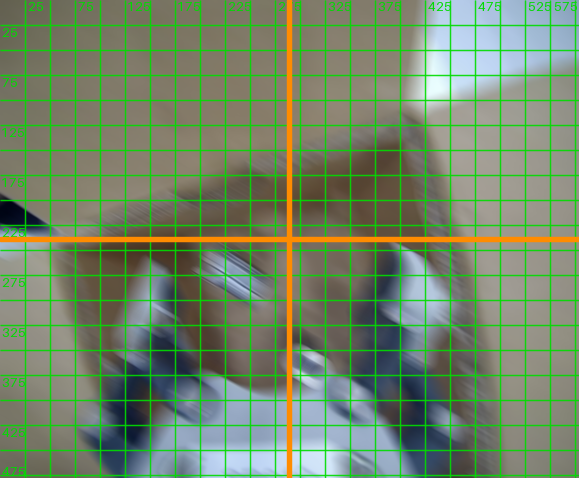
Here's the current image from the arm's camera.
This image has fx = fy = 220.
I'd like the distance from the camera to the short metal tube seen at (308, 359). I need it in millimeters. 233 millimetres
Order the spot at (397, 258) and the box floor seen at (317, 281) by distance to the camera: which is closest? the spot at (397, 258)
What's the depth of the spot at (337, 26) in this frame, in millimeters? 79 millimetres
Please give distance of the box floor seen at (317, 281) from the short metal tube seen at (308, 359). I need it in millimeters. 86 millimetres
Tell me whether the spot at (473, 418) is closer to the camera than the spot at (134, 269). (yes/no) yes
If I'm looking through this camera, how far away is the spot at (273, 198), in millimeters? 194 millimetres
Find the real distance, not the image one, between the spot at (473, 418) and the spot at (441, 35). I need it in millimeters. 439 millimetres
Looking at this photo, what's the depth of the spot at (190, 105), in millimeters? 93 millimetres
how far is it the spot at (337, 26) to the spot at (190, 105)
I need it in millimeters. 68 millimetres
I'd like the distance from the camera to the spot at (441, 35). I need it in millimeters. 279 millimetres
